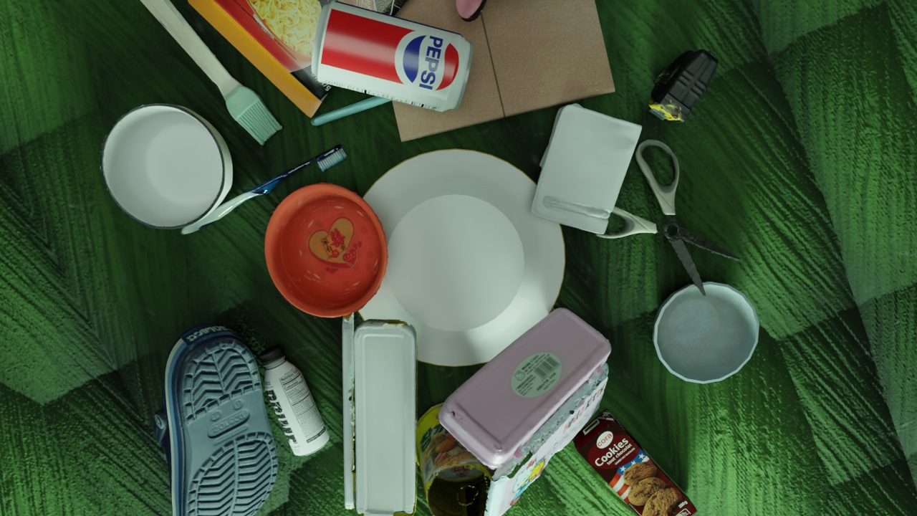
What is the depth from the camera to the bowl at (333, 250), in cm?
65.1
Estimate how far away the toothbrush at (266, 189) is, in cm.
66.4
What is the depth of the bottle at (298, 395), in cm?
69.0
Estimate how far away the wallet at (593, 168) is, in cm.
64.7
